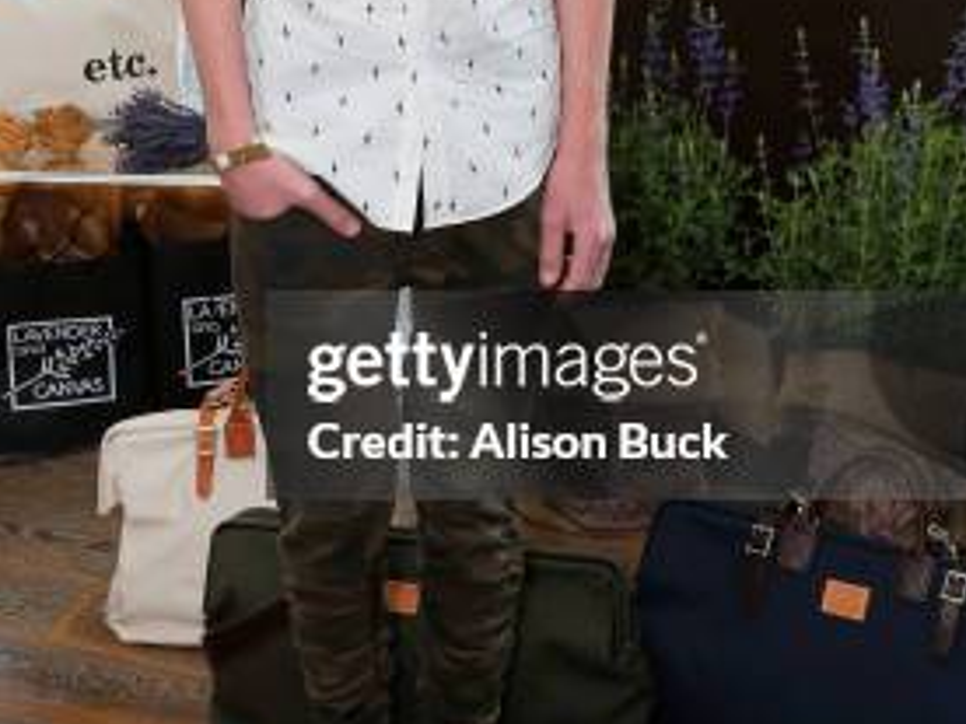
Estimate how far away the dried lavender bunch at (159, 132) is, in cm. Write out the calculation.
Edge pixels: (109, 135), (206, 135)
Actual size: about 13.1 cm
Apparent size = 206 - 109 = 97 px
Focal length: about 2210 px
Distance = focal length * actual size / apparent size = 2210 * 13.1 / 97 = 298.5 cm
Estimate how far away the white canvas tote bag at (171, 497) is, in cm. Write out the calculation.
Edge pixels: (177, 409), (192, 650)
Actual size: about 28.5 cm
Apparent size = sqrt((192 - 177)^2 + (650 - 409)^2) = 241 px
Distance = focal length * actual size / apparent size = 2210 * 28.5 / 241 = 261.3 cm
